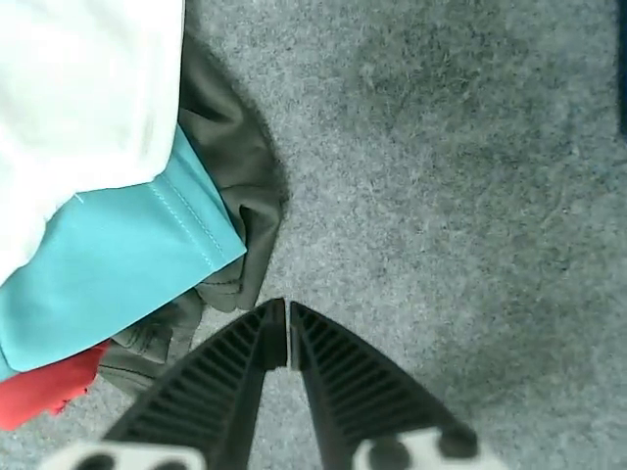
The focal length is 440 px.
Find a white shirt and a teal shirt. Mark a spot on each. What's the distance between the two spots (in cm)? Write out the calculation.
White shirt: pixel (79, 109), depth ≈ 17.0 cm
Teal shirt: pixel (109, 265), depth ≈ 17.5 cm
Gap in the image plane ≈ 6.1 cm
Depth gap = 17.5 - 17.0 = 0.5 cm
Straight-line distance = √(gap in the image plane² + depth gap²) = √(6.1² + 0.5²) = 6.1 cm
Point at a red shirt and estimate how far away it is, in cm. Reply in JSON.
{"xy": [39, 397], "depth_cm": 18.0}
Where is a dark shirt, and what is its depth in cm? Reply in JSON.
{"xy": [236, 196], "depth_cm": 19.6}
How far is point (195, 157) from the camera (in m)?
0.195
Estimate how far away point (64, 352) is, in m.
0.174
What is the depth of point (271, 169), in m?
0.220
